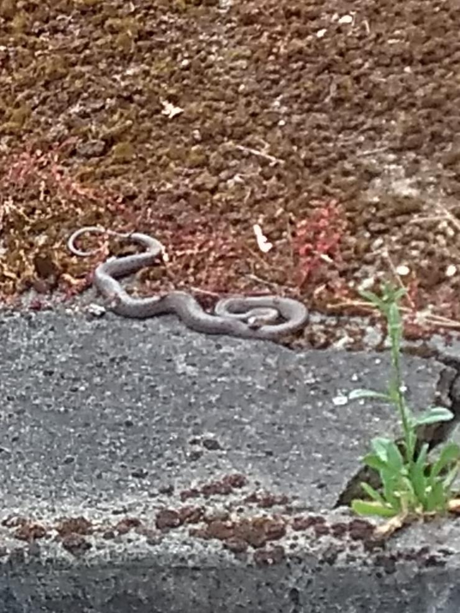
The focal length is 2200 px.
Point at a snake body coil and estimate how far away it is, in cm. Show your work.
Location: (184, 304)
Edge pixels: (69, 248), (302, 326)
Apparent size = sqrt((302 - 69)^2 + (326 - 248)^2) = 246 px
True size: about 18.0 cm
Distance = focal length * true size / apparent size = 2200 * 18.0 / 246 = 161.0 cm
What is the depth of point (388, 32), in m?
1.91
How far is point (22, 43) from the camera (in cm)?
196.1
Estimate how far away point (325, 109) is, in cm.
182.0
